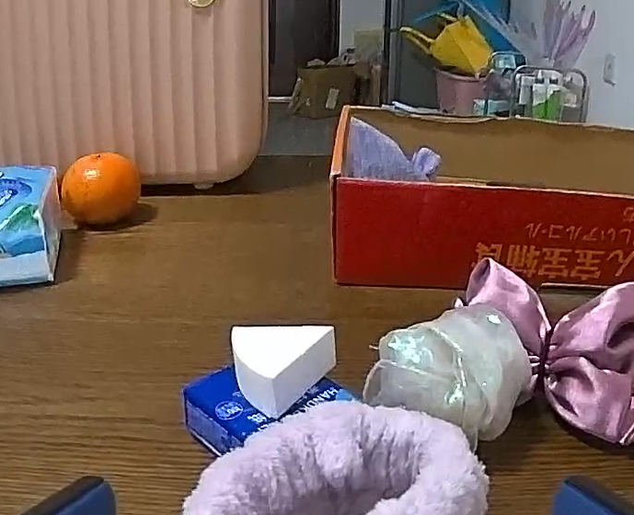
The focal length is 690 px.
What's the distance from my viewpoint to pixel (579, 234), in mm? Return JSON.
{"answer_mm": 409}

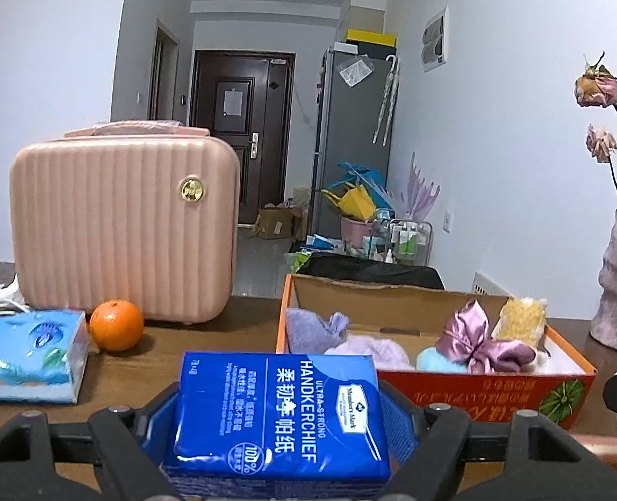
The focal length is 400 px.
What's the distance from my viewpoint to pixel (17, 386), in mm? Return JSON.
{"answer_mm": 280}

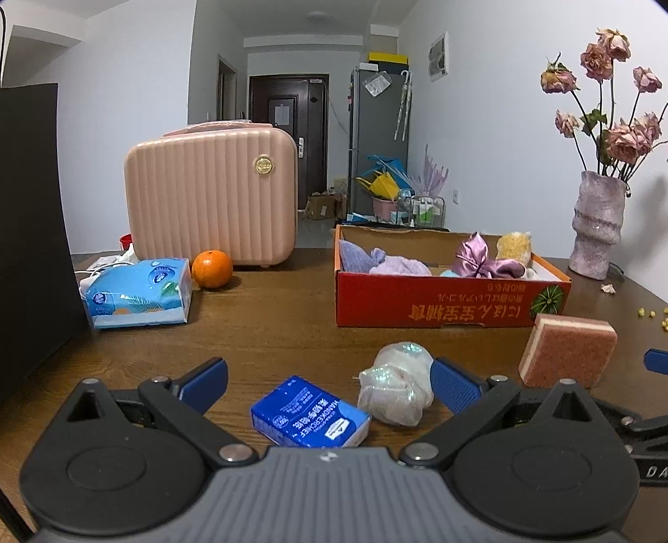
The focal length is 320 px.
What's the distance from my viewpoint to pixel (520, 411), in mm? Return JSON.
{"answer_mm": 80}

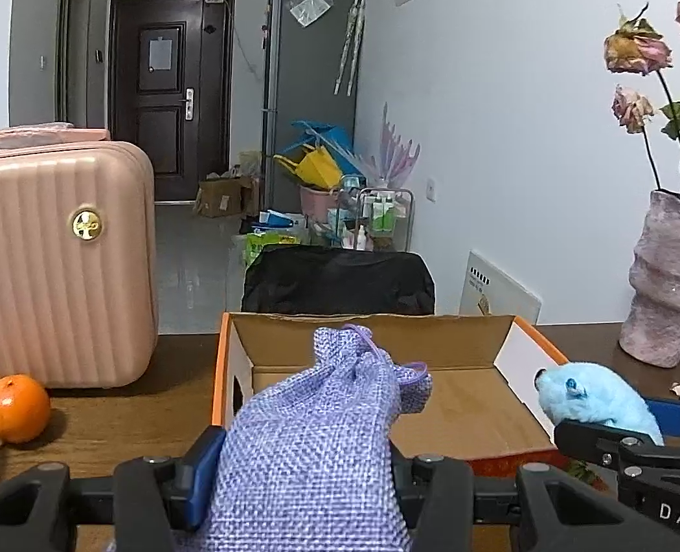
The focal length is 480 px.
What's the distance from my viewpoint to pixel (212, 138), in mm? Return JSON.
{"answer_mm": 4516}

